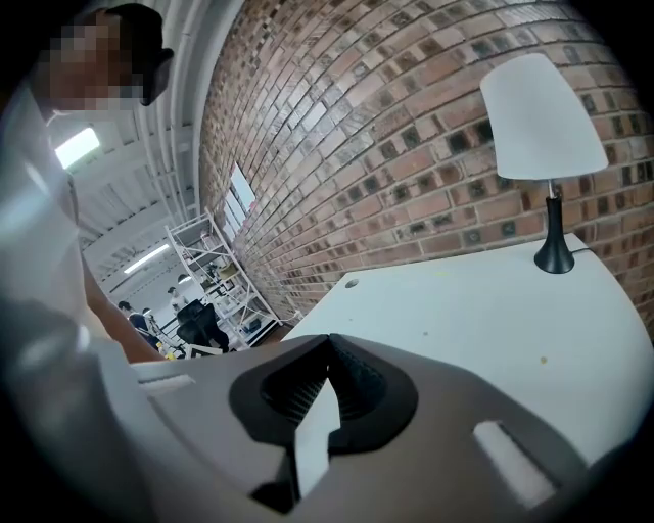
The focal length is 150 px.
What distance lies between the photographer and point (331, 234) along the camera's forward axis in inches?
25.87

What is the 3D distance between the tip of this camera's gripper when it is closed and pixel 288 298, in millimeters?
1424

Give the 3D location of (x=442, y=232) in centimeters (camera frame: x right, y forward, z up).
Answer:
(32.7, 37.7, 7.6)

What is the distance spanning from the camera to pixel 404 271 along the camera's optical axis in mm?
472

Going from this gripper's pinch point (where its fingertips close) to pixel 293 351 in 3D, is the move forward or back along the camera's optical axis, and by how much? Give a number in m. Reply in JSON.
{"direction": "back", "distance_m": 0.031}

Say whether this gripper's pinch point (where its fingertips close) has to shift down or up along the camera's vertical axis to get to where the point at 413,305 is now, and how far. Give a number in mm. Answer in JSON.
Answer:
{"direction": "down", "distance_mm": 55}

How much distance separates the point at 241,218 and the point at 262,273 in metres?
0.625

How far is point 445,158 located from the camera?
282mm

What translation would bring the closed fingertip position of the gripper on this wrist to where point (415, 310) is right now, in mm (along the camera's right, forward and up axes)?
(202, 202, -60)

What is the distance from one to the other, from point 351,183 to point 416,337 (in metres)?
0.470

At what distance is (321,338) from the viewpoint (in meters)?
0.096

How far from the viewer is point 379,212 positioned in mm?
474

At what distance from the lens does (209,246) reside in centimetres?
184.6

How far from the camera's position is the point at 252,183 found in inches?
32.70

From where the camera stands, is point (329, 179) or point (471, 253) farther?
point (329, 179)

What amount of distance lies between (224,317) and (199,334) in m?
0.459

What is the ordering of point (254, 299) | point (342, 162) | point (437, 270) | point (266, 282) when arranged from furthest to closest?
point (254, 299) > point (266, 282) > point (342, 162) > point (437, 270)

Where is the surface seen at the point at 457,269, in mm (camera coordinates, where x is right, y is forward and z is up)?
(337, 333, -26)

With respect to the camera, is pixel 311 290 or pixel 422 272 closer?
pixel 422 272

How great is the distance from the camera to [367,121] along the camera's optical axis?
339 mm

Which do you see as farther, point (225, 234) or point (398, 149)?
point (225, 234)

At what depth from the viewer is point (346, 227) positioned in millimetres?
587

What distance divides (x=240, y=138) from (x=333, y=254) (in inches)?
33.96

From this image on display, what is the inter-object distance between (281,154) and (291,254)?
571mm

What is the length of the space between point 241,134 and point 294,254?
2.583 feet

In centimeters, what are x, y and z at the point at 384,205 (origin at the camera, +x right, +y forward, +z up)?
(17.7, 45.1, 16.6)

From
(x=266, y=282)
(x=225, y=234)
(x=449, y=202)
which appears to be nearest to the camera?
(x=449, y=202)
